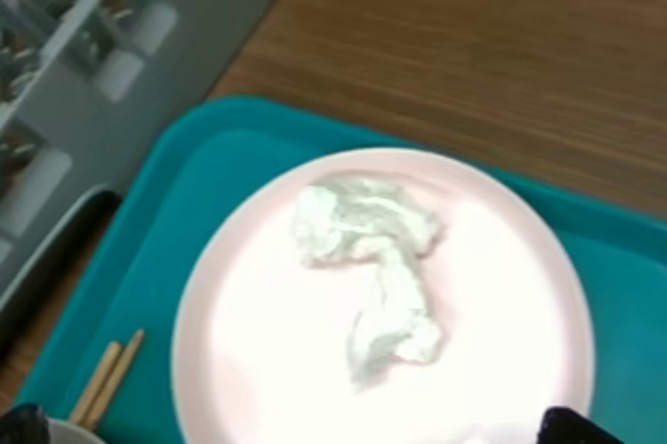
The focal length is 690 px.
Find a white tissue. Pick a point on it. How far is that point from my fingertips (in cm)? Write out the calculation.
Where the fingertips would meet: pixel (289, 443), depth ≈ 9.5 cm
White tissue: pixel (361, 225), depth ≈ 33.0 cm
Forward = object depth − fingertip depth = 33.0 − 9.5 = 23.5 cm
Right of the fingertips ≈ 3.4 cm
Down from the fingertips ≈ -1.9 cm
Distance = √(forward² + right² + down²) = √(23.5² + 3.4² + (-1.9)²) = 23.8 cm
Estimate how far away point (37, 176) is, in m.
0.346
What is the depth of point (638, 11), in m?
0.348
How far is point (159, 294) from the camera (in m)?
0.369
